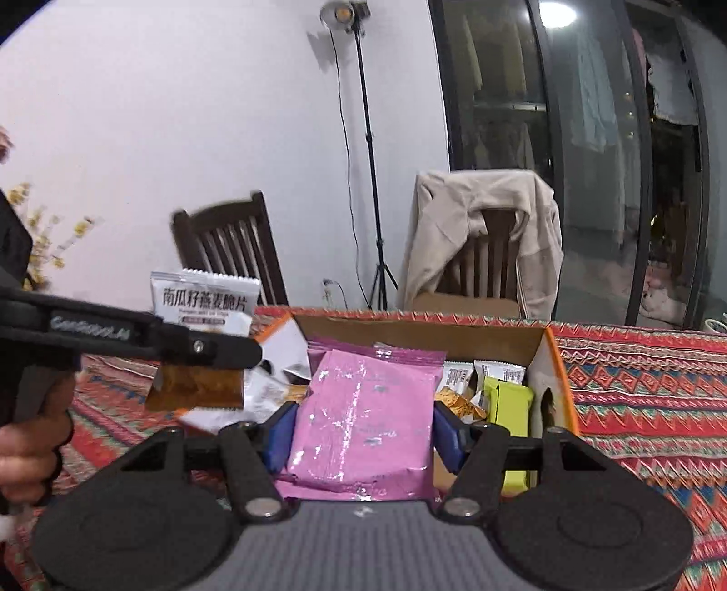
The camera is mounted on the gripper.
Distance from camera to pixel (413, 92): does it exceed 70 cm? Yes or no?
Yes.
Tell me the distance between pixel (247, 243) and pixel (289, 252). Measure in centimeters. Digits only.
26.8
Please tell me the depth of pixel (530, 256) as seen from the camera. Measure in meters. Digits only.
1.003
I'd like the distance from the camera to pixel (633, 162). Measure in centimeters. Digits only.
141.7
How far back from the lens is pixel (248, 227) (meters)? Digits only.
1.058
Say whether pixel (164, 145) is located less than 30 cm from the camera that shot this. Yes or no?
No.
